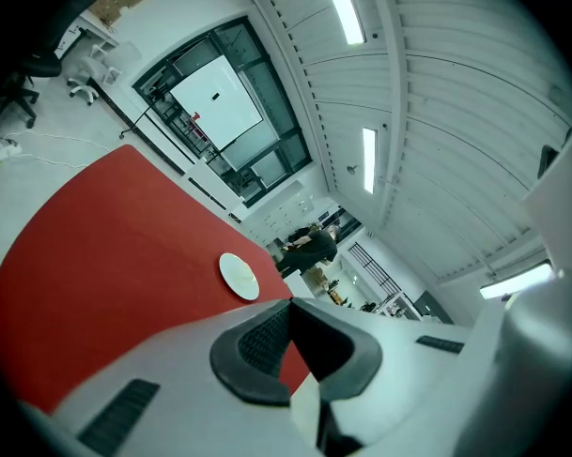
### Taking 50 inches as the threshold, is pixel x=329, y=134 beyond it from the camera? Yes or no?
yes

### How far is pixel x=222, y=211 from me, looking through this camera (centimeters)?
That's 84.8 centimeters.

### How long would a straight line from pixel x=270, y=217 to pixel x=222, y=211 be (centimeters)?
It's about 243.0 centimeters.

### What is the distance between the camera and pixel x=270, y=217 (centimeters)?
327.3 centimeters or so.

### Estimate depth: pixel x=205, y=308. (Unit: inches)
About 8.1 inches.

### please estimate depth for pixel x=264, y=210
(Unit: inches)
I'd say 130.5 inches.

